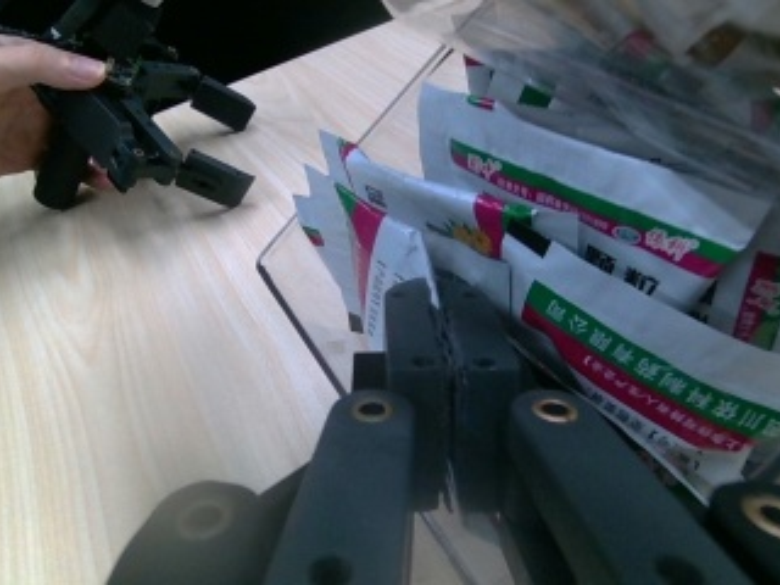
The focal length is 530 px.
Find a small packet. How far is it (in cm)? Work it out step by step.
Pixel: (666, 230)
Edge pixels: (419, 143), (733, 259)
Apparent size = sqrt((733 - 419)**2 + (259 - 143)**2) = 335 px
Physical size ~ 6.1 cm
Depth = focal length * physical size / apparent size = 530 * 6.1 / 335 = 9.7 cm
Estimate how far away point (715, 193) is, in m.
0.087
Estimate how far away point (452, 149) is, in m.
0.121
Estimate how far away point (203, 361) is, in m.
0.243
